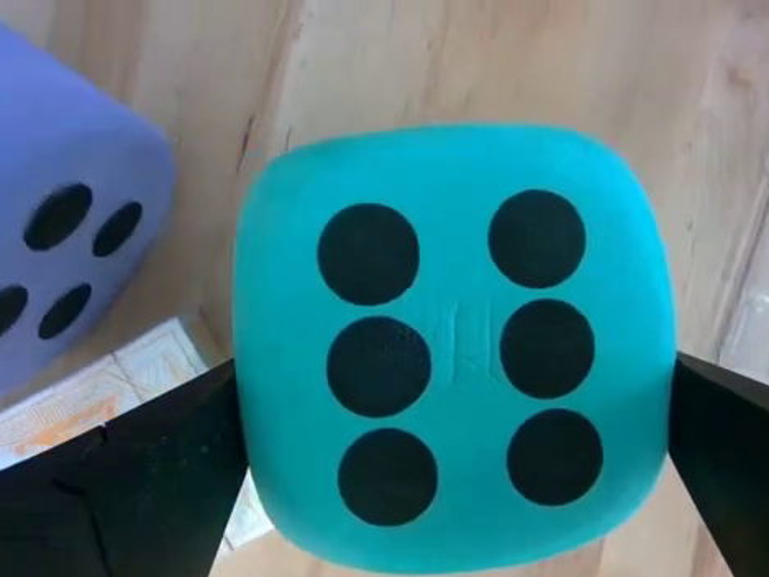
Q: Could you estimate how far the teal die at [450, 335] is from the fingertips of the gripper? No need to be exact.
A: ~0.02m
